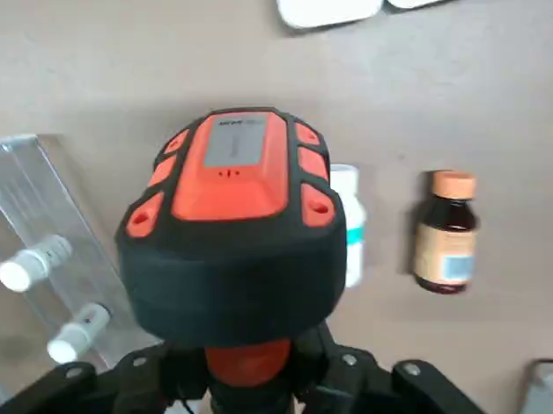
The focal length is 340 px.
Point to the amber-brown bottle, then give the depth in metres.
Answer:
[444,234], 0.267 metres

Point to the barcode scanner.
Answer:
(232, 250)

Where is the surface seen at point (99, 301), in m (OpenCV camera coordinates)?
(-0.190, 0.101, 0.362)

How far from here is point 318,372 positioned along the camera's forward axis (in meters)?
0.11

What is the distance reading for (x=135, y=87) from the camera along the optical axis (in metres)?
0.28

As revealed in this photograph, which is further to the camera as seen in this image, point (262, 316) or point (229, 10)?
point (229, 10)

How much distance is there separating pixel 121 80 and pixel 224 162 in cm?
23.3

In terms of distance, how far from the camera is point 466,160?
28.5cm

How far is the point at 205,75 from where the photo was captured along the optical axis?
276 mm

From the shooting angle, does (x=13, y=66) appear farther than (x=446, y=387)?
Yes

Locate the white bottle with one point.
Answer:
(350, 226)

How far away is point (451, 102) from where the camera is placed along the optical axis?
270 mm

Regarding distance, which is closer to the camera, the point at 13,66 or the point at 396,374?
the point at 396,374

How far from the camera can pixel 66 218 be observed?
1.085ft

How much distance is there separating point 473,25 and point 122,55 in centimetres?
27.1

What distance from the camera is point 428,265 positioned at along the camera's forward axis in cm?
28.1

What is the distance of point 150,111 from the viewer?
0.29m

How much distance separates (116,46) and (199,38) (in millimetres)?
68

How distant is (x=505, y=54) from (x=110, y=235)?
0.37 meters

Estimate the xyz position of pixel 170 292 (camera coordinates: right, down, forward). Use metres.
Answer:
(-0.023, 0.018, 0.073)
